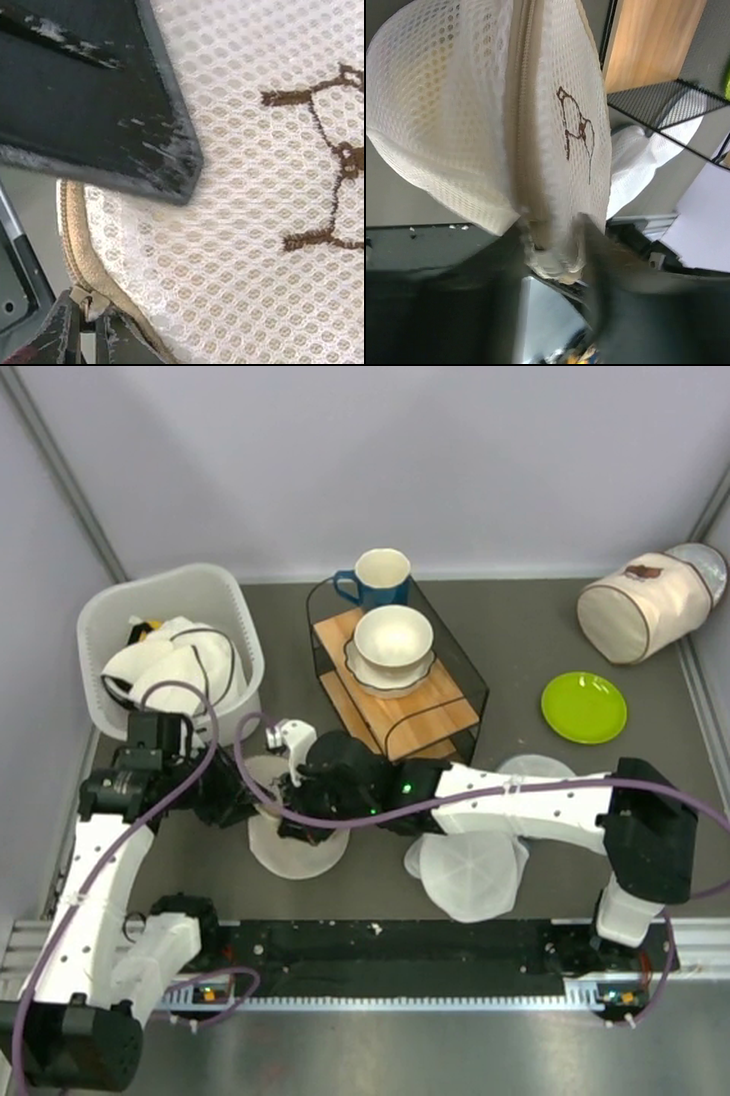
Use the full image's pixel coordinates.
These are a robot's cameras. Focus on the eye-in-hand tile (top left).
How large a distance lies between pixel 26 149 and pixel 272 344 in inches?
2.99

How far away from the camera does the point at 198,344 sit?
11.7 centimetres

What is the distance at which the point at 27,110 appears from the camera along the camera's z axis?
0.090 m

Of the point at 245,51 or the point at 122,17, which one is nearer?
the point at 122,17

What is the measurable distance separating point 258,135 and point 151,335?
0.057 m

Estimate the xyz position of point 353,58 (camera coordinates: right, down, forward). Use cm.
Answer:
(4.5, -3.3, 14.6)

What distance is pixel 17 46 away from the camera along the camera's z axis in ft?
0.283

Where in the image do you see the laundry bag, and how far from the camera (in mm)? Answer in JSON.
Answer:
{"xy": [271, 240], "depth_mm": 128}

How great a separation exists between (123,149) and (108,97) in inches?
0.43

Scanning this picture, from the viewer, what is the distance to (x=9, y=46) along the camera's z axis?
3.36 inches

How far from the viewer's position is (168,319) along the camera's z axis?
117 mm

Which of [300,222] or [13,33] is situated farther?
[300,222]

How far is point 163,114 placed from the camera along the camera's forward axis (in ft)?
0.357

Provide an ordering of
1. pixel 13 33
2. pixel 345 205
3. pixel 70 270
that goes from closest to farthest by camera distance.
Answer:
pixel 13 33 < pixel 70 270 < pixel 345 205

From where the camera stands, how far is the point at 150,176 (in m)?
0.110

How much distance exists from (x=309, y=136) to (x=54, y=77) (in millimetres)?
72

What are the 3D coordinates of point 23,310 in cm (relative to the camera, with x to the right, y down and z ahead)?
(-9.9, 8.1, 29.9)

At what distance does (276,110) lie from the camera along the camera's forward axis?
0.136 meters
